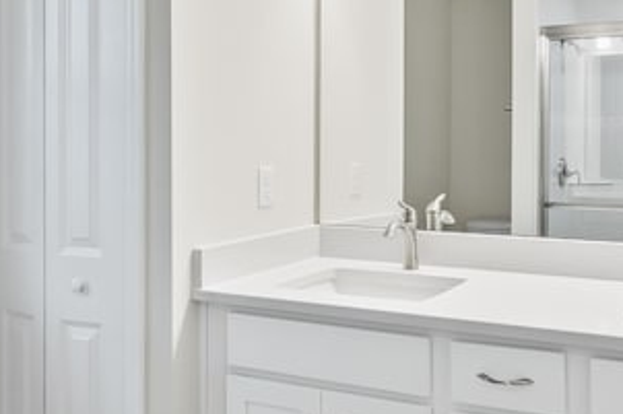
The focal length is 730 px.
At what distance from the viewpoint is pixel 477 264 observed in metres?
2.22

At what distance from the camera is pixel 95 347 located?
215 centimetres

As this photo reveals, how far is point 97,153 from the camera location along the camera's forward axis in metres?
2.11

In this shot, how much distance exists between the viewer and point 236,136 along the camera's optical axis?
2155mm

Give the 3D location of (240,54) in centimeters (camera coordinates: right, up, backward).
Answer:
(-20, 44, -215)

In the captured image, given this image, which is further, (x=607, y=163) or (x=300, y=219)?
(x=300, y=219)

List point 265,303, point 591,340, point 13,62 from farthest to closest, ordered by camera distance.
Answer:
point 13,62, point 265,303, point 591,340

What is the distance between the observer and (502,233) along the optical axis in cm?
219

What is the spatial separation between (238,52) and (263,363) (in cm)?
87

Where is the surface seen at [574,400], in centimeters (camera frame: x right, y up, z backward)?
(56, -41, -151)

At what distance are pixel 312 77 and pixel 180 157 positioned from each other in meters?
0.66

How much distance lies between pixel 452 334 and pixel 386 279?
0.57 m

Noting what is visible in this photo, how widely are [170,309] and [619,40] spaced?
143 centimetres

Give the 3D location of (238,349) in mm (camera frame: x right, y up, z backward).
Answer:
(-180, -368, -2003)

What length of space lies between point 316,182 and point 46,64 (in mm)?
876

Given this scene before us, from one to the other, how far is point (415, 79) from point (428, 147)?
0.23 m

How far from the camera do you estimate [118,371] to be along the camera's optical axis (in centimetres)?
210

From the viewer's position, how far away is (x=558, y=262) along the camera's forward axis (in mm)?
2075

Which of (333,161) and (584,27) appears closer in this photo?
(584,27)

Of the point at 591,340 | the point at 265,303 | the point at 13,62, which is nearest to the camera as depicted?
the point at 591,340

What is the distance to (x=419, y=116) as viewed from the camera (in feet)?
7.60

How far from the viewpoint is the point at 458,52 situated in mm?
2235

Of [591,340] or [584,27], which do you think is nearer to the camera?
[591,340]
